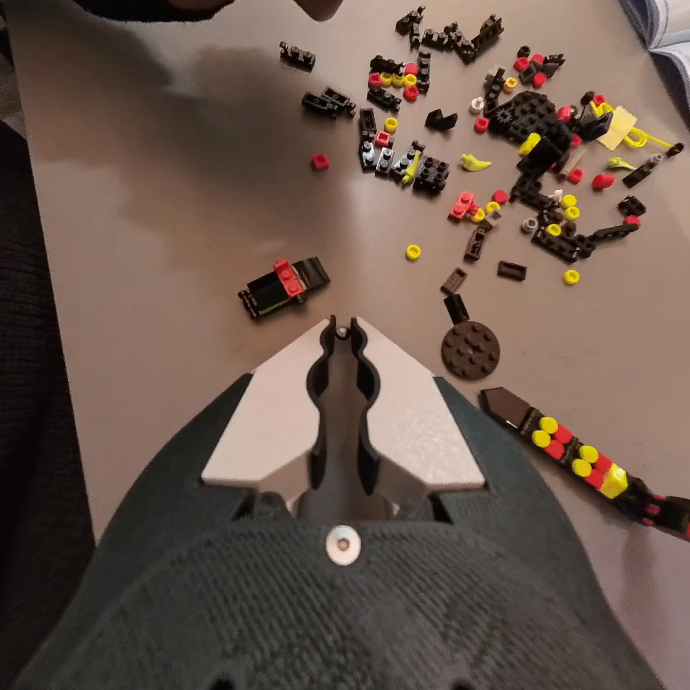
Seen from the camera, the surface at (33, 380) lies at a depth of fourteen centimetres.
Looking through the camera, the surface at (151, 376) is about fifteen centimetres away.
Measured from the camera, the surface at (464, 131) is nineteen centimetres away.
